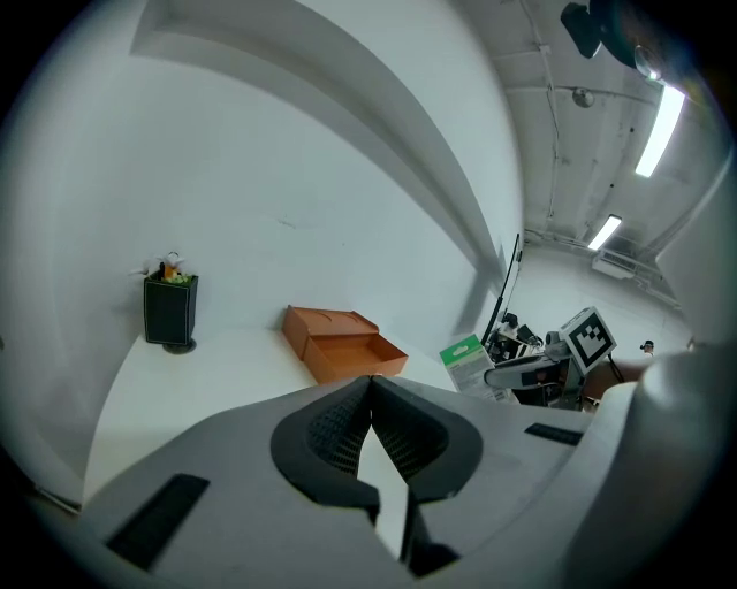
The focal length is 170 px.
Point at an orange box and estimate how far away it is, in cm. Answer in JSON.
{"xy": [342, 342], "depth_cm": 47.5}
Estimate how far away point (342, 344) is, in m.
0.479
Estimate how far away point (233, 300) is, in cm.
37.0
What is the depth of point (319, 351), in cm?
34.3
